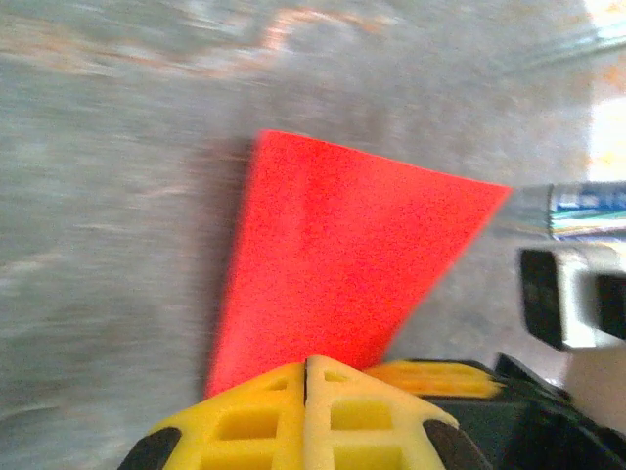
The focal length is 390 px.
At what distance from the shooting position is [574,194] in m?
0.419

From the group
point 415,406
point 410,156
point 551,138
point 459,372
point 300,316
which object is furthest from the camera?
point 551,138

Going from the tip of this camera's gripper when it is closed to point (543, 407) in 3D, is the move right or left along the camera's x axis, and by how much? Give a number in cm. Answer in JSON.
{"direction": "right", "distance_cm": 8.6}

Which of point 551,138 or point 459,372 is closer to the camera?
point 459,372

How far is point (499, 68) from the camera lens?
12.02 inches

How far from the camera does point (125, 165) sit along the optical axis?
103mm

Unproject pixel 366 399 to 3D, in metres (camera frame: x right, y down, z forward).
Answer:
(0.011, 0.030, 0.071)

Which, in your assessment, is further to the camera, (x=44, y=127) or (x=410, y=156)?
(x=410, y=156)

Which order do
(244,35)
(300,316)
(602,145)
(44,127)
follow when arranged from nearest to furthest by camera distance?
1. (44,127)
2. (244,35)
3. (300,316)
4. (602,145)

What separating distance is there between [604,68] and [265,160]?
0.776 meters

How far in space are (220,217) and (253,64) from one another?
5.5 cm

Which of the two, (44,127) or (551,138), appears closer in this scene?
(44,127)

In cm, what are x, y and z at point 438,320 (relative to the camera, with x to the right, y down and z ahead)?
(8.1, 5.3, 24.0)

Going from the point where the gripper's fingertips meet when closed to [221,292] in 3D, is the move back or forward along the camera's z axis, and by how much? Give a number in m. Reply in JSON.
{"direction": "forward", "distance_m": 0.032}

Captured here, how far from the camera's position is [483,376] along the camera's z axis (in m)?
0.169

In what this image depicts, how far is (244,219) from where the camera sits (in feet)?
0.427

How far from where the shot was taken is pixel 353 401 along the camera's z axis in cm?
7.0

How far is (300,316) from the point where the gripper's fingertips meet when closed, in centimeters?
5.5

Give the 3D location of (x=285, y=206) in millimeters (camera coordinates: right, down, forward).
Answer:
(-8, -11, 138)

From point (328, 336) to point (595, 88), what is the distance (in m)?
0.721

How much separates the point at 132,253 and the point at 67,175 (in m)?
0.025

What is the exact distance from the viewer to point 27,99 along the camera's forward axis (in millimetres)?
87

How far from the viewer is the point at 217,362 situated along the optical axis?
0.125 meters

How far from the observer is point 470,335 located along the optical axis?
0.911 feet

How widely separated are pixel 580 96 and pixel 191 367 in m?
0.655

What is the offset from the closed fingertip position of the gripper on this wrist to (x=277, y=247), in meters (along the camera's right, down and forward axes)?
(-0.012, -0.031, 0.044)

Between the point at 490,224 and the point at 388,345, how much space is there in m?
0.157
